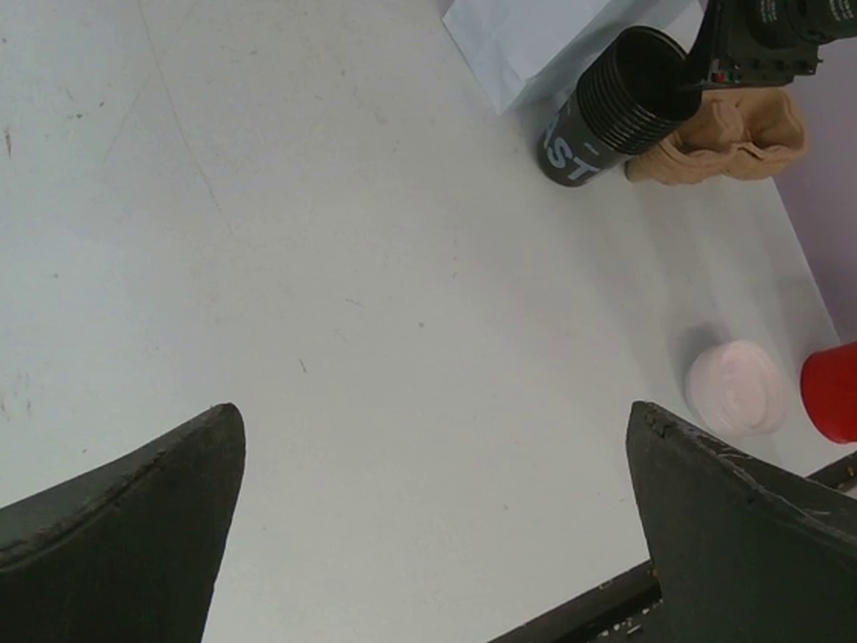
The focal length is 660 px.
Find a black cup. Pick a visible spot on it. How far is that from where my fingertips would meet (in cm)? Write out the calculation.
Where the fingertips would meet: pixel (434, 415), depth ≈ 14.9 cm
Black cup: pixel (629, 105), depth ≈ 52.4 cm
Ahead = object depth - fingertip depth = 52.4 - 14.9 = 37.5 cm
Right of the fingertips ≈ 15.2 cm
Down from the fingertips ≈ -20.4 cm
Total distance = sqrt(ahead^2 + right^2 + down^2) = sqrt(37.5^2 + 15.2^2 + (-20.4)^2) = 45.3 cm
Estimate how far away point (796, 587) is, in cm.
7.8
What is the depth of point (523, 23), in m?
0.56
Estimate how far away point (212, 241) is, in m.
0.48
